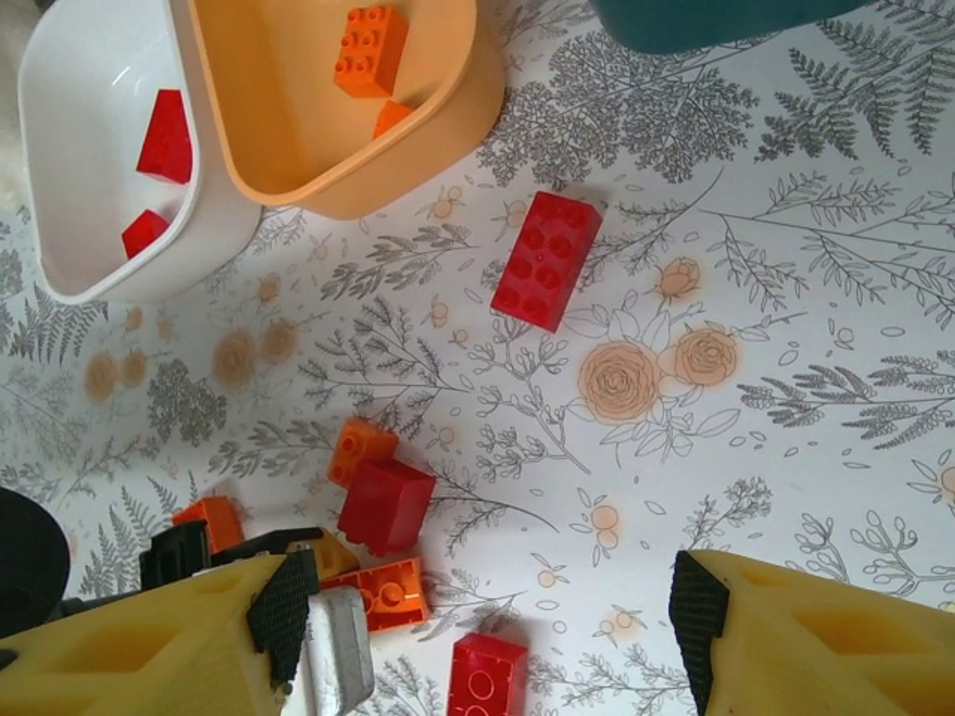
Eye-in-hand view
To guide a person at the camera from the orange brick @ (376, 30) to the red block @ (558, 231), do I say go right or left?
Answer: right
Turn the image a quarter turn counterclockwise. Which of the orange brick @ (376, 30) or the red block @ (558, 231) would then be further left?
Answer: the orange brick
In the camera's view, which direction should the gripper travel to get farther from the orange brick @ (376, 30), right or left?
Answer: right
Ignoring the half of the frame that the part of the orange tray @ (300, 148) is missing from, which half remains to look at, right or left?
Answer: left
